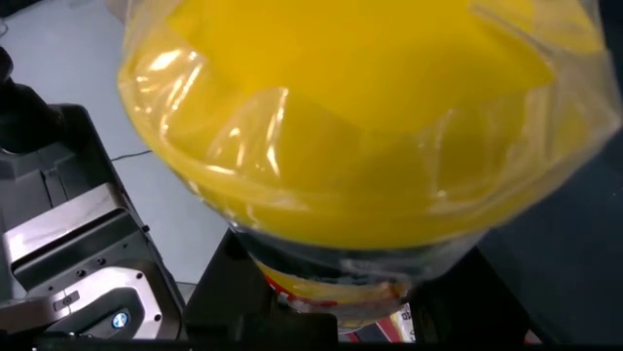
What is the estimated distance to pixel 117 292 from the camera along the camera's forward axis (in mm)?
389

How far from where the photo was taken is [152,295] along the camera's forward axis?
38.1 centimetres

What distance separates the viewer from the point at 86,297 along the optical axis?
382 millimetres

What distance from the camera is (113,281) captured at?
0.396 metres

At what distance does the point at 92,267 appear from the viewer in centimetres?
40.6

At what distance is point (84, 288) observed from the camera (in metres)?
0.390

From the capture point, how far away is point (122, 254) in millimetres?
421

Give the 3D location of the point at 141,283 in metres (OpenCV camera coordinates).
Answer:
(-0.204, 0.131, 0.392)

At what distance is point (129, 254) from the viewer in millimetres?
421

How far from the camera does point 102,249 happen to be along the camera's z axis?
1.383 feet
